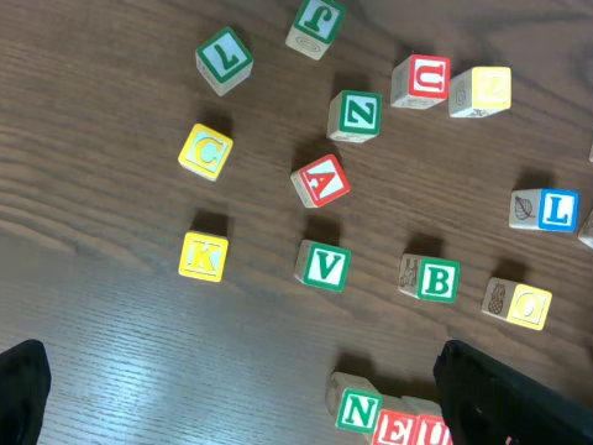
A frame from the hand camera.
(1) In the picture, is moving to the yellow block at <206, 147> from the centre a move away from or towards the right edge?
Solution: away from
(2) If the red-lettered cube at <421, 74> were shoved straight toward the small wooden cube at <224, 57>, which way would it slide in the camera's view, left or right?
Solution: left
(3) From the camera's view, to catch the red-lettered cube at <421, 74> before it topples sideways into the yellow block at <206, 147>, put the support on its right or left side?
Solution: left
